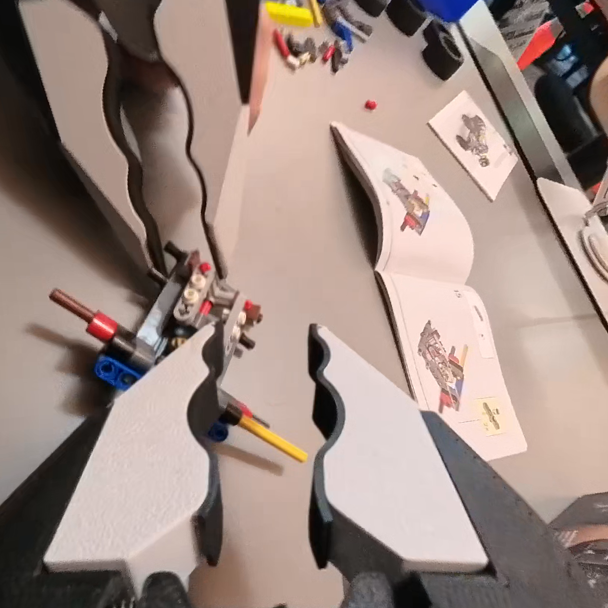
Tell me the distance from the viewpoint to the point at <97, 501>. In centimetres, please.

It's roughly 6 cm from the lens.

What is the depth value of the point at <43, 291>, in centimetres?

Roughly 15 cm from the viewpoint.

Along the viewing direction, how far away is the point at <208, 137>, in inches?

Looks like 6 in.

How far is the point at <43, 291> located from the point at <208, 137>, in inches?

It comes to 3 in.

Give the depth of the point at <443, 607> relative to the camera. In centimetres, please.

Around 5 cm.

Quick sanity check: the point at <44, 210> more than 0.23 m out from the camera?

No.

